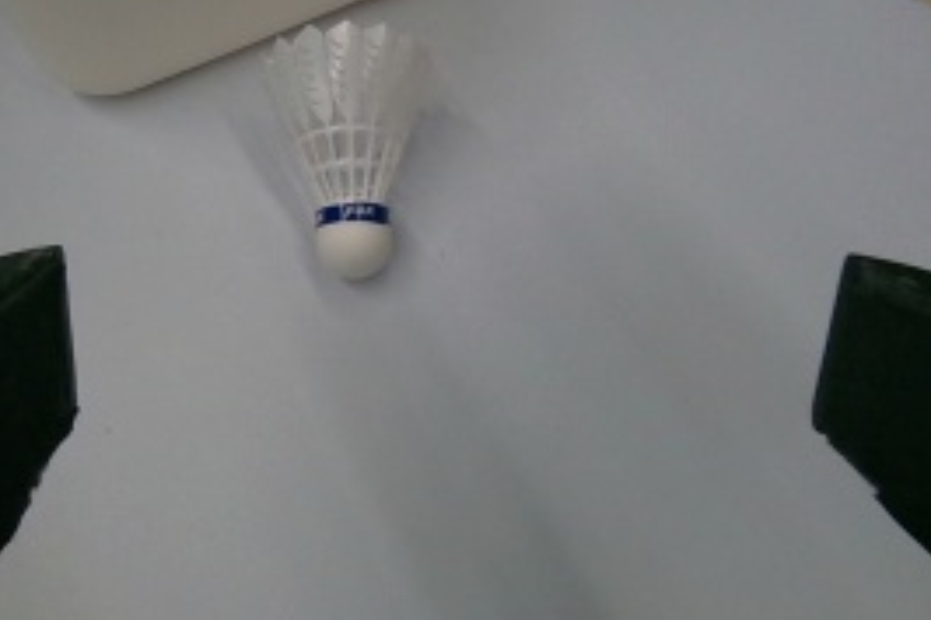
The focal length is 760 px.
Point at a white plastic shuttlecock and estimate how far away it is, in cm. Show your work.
Location: (344, 71)
Opposite edges: (332, 29), (391, 242)
Apparent size = √((391 - 332)² + (242 - 29)²) = 221 px
Physical size ≈ 7.3 cm
Depth = focal length · physical size / apparent size = 760 · 7.3 / 221 = 25.1 cm
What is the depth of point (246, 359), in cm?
25.3
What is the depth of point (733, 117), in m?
0.297
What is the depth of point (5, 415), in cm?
7.1
